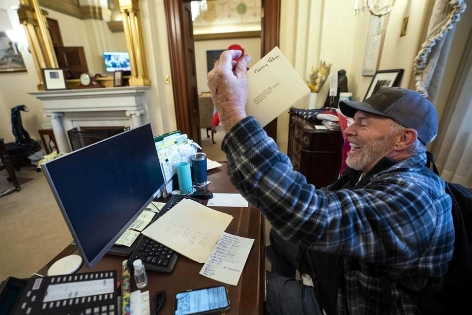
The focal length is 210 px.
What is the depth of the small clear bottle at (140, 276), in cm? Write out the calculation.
Edge pixels: (136, 259), (143, 288)
Real size ≈ 8.0 cm
Apparent size = √((143 - 136)² + (288 - 259)²) = 30 px
Depth = focal length × real size / apparent size = 210 × 8.0 / 30 = 56.0 cm
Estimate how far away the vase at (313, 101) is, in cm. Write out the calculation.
Edge pixels: (314, 92), (311, 109)
Real size ≈ 19.5 cm
Apparent size = √((314 - 311)² + (109 - 92)²) = 17 px
Depth = focal length × real size / apparent size = 210 × 19.5 / 17 = 240.9 cm
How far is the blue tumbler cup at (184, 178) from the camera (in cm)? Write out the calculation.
Edge pixels: (182, 161), (186, 194)
Real size ≈ 16.1 cm
Apparent size = √((186 - 182)² + (194 - 161)²) = 33 px
Depth = focal length × real size / apparent size = 210 × 16.1 / 33 = 102.5 cm
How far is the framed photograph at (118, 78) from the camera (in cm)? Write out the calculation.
Edge pixels: (118, 70), (118, 86)
Real size ≈ 21.6 cm
Apparent size = 86 - 70 = 16 px
Depth = focal length × real size / apparent size = 210 × 21.6 / 16 = 283.5 cm
